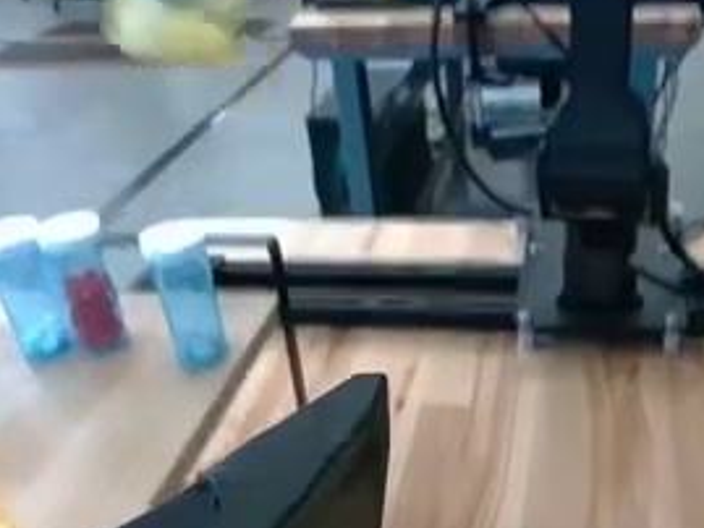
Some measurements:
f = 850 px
which of point x=380, y=98 and point x=85, y=163 does the camera see from farther away
=> point x=85, y=163
Camera-to-point x=179, y=450 range? I need it in m. Number only.
=> 0.34
Kindly provide the distance between point x=681, y=267 and point x=380, y=98. I need it in m. Number only.
=> 1.28
What's the depth of point x=485, y=48 in this frame? I need it in m. Number only.
=> 1.53
